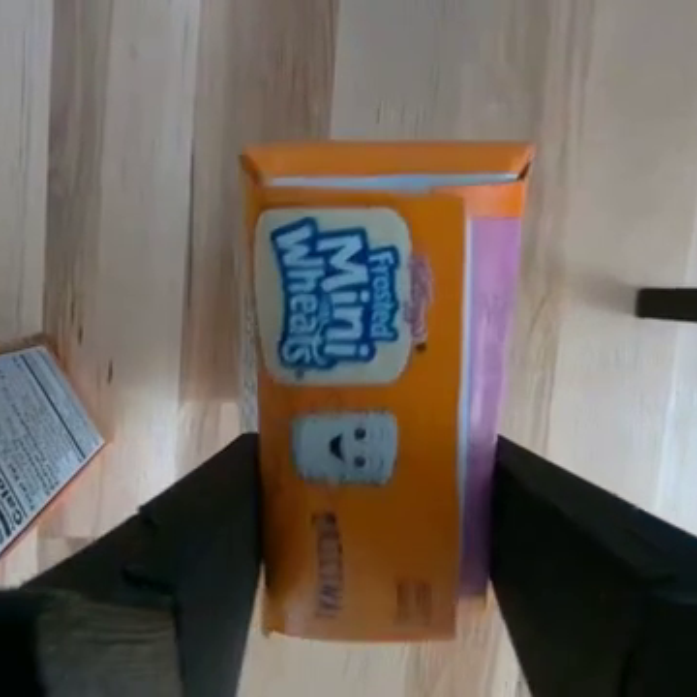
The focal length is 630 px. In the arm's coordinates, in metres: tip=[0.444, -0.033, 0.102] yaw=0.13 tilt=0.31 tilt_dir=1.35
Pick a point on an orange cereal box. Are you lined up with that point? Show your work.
Orange cereal box: pixel (384, 219)
Where the gripper would land: (377, 456)
Error right in the picture: about -0.004 m
Error up in the picture: about 0.037 m
Picture right, in the arm's axes = (cos(yaw), sin(yaw)) = (cos(0.13), sin(0.13)) = (0.992, 0.130)
Picture up, in the arm's axes = (-sin(yaw), cos(yaw)) = (-0.130, 0.992)
Move = error right * picture right + error up * picture up = -0.004 * (0.992, 0.130) + 0.037 * (-0.130, 0.992) = (-0.009, 0.036) m
Target = tip + move = (0.444, -0.033) + (-0.009, 0.036) = (0.435, 0.003) m
Distance to move = sqrt((-0.009)^2 + 0.036^2) = 0.037 m
Lined up (within 0.02 m)? 0.037 >= 0.02, so no
